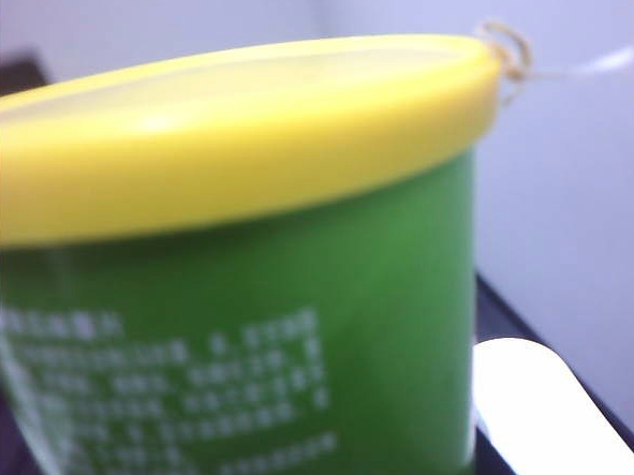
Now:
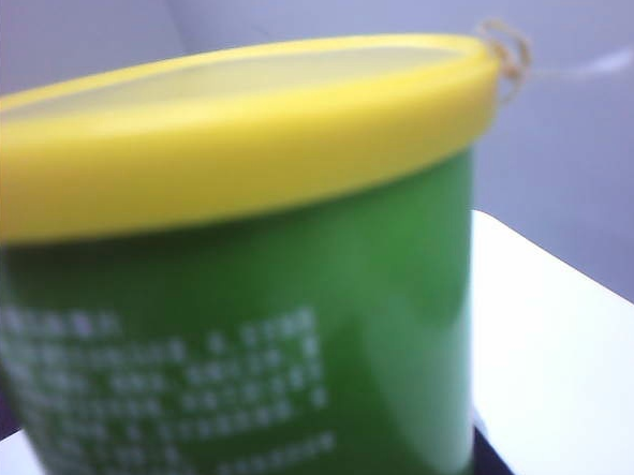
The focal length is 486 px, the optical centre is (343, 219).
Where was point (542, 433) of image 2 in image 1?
out of view
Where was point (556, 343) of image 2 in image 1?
out of view
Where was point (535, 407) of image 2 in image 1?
out of view
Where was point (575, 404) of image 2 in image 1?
out of view
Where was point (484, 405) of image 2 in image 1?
out of view
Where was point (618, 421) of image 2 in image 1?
out of view
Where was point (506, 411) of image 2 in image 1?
out of view
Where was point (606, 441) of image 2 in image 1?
out of view
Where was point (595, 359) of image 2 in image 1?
out of view
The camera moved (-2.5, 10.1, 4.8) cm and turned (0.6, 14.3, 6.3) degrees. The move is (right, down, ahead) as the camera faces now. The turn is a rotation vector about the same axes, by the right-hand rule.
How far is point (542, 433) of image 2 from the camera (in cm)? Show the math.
Same point in image 1: out of view, so can't triangulate
Depth by eye ≈ 24.3 cm
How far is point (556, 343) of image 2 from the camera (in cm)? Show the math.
Same point in image 1: out of view, so can't triangulate
Depth by eye ≈ 28.8 cm
